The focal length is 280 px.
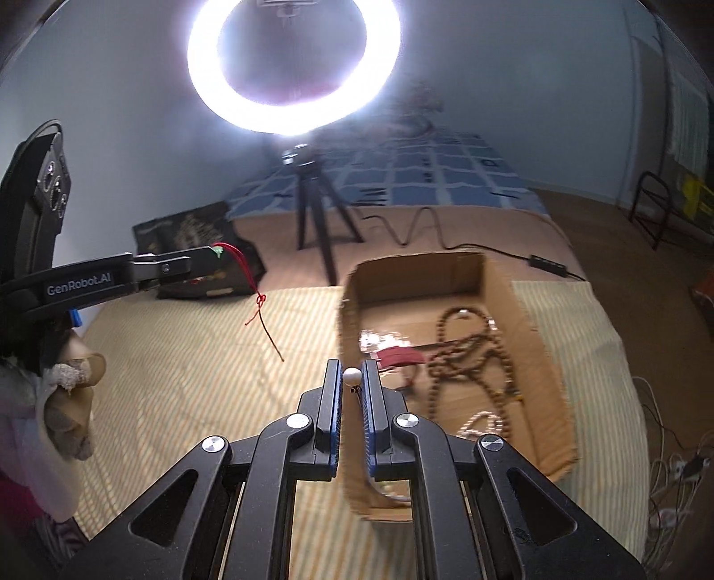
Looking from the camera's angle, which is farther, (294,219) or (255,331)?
(294,219)

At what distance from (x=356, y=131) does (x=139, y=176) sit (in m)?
0.809

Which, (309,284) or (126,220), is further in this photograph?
(126,220)

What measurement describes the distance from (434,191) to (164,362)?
2.169ft

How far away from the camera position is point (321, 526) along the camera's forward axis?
16.9 cm

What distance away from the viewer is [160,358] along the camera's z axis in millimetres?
327

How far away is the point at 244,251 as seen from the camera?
0.373m

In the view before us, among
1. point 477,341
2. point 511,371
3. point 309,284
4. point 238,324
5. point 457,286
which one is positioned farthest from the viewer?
point 309,284

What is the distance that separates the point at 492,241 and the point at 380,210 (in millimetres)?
239

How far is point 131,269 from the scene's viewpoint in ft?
0.310

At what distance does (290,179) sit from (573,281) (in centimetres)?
83.7

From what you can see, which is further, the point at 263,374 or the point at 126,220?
the point at 126,220

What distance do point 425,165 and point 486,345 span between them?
71.2 centimetres

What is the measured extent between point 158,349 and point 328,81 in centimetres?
43.9

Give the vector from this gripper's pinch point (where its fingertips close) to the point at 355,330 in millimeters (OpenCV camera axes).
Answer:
(3, -1, 162)

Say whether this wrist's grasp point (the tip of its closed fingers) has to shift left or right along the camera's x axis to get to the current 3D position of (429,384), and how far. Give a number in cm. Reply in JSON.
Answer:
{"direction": "right", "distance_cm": 7.5}

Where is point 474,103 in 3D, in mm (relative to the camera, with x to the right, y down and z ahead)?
(663, -1044, 1103)

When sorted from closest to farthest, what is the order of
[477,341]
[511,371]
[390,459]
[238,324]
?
[390,459] → [511,371] → [477,341] → [238,324]

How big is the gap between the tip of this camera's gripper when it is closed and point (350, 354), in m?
0.123

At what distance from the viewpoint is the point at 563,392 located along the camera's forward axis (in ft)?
0.524

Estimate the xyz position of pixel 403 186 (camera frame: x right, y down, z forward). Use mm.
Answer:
(136, -288, 665)

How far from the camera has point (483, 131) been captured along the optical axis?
1200 mm

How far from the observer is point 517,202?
0.538 metres

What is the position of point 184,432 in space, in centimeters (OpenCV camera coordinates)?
(-18.8, 15.3, 24.2)

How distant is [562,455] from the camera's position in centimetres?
13.7

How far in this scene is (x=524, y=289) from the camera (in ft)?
1.057

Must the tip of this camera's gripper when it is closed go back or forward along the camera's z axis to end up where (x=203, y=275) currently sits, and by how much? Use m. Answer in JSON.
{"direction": "forward", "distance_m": 0.023}
